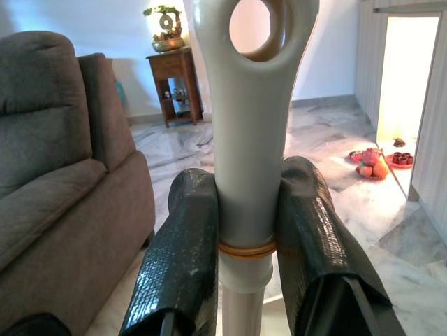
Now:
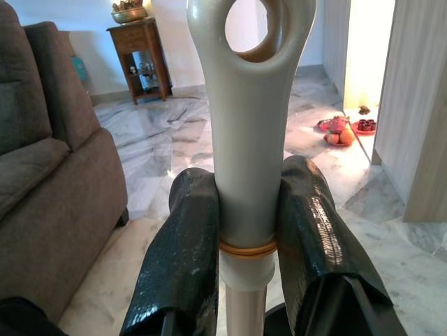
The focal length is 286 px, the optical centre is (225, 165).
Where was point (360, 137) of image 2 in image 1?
[394, 171]
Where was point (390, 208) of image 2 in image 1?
[430, 249]
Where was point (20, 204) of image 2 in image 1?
[58, 220]
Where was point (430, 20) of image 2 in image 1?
out of view
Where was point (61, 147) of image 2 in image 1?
[99, 168]
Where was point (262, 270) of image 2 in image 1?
on the gripper
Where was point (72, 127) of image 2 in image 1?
[110, 149]
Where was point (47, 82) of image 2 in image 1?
[92, 107]
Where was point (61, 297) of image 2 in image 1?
[86, 316]
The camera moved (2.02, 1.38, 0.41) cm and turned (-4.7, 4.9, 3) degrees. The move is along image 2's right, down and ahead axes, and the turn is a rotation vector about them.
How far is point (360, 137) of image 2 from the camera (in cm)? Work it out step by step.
Match in image 1: (394, 171)
Lens distortion: small
Corrected for the turn = (394, 171) rotated by (4.7, -4.9, -3) degrees = (362, 140)
Parallax in y = 140 - 137 = 3 px, too small to triangulate
Depth ~ 152.6 cm
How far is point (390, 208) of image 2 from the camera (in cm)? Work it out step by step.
Match in image 1: (430, 249)
Lens distortion: small
Corrected for the turn = (430, 249) rotated by (4.7, -4.9, -3) degrees = (395, 211)
Parallax in x = 395 - 390 = 5 px, too small to triangulate
Depth ~ 110.0 cm
